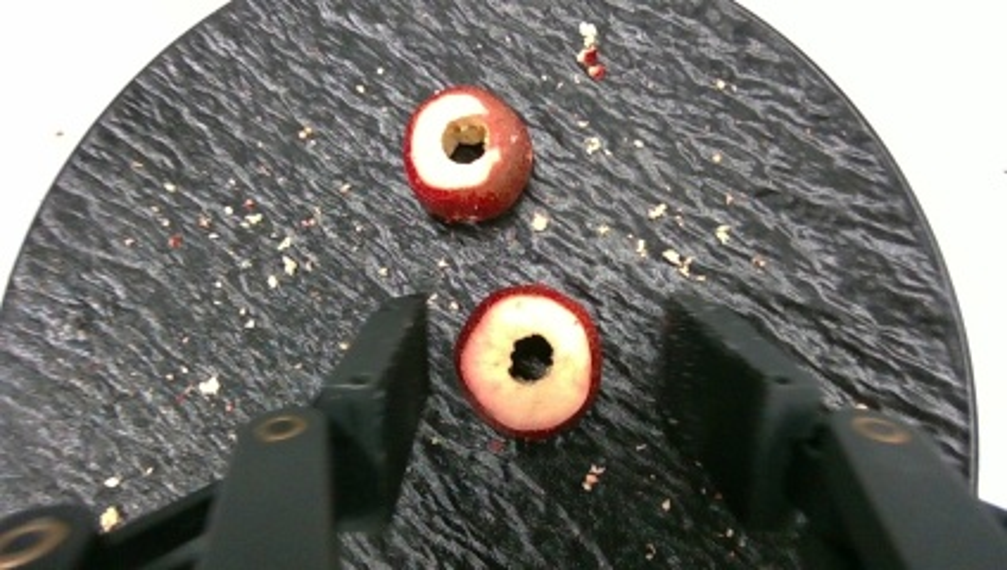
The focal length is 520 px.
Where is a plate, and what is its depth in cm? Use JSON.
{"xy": [787, 193], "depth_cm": 11.0}
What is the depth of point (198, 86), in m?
0.13
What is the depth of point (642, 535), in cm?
11.0
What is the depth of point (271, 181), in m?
0.13
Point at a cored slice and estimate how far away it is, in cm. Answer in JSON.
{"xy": [530, 362], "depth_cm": 10.5}
